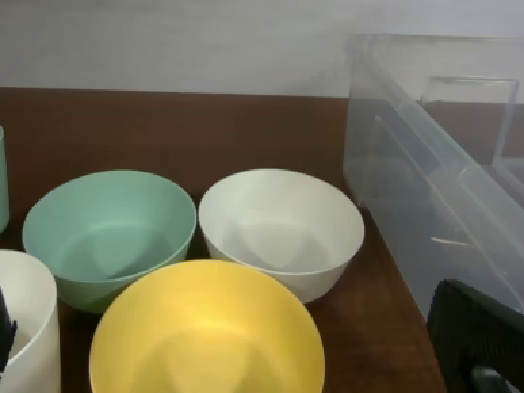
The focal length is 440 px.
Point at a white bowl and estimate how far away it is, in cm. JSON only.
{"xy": [282, 224], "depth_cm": 37.9}
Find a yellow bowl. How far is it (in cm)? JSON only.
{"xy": [206, 331], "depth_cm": 28.3}
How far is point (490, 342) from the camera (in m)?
0.075
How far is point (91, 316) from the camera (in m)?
0.297
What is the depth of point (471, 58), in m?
0.424
